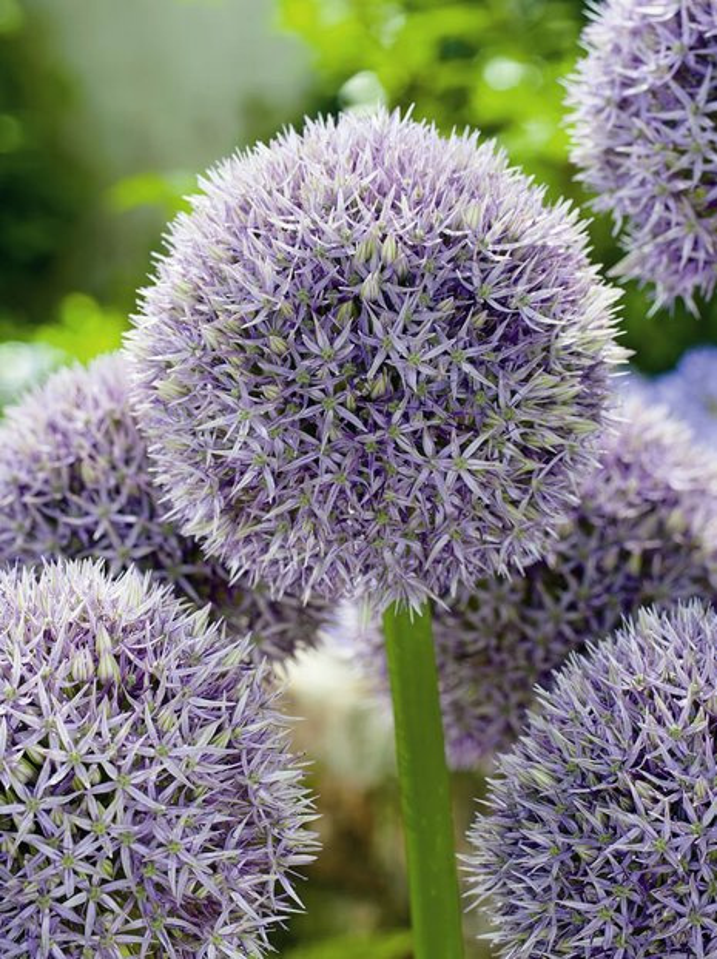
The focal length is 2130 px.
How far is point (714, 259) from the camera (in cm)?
77.2
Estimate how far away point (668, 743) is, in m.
0.666
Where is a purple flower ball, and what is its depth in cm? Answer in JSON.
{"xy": [373, 361], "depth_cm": 65.8}
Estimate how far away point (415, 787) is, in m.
0.742
